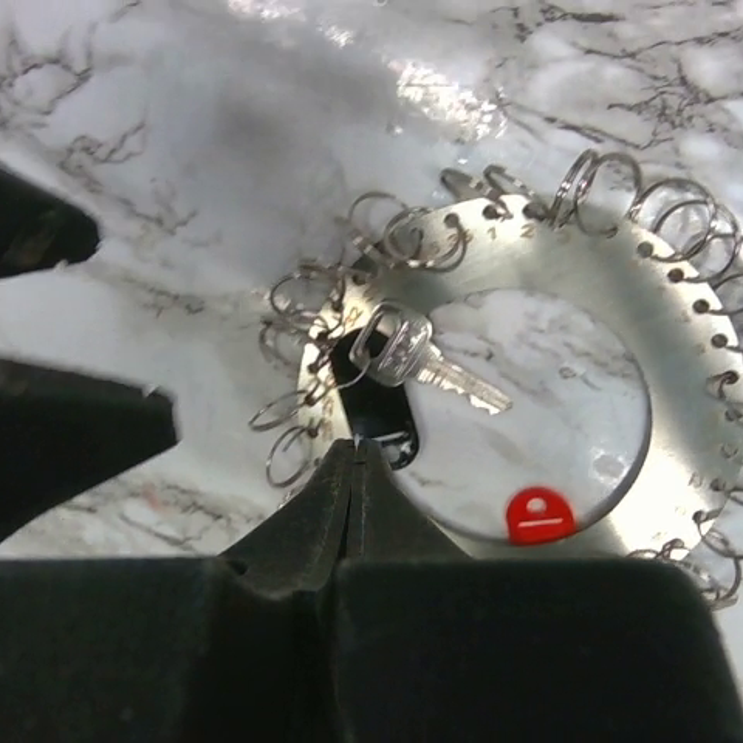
- Treating the picture as a map oriented with south at the top, which is further south: the silver key at [410, 356] or the red tag at [540, 517]?
- the silver key
- Poking the silver key at [410, 356] so it drifts toward the red tag at [540, 517]: right or left side, as the camera sees it?
- left
- If the picture were mirrored top-to-bottom, would the silver key at [410, 356] then sit nearer the top edge than the red tag at [540, 517]?
- no
- Suppose a straight sweep across the picture passes the silver key at [410, 356] and then the red tag at [540, 517]. Does it end on the right or left side?
- right
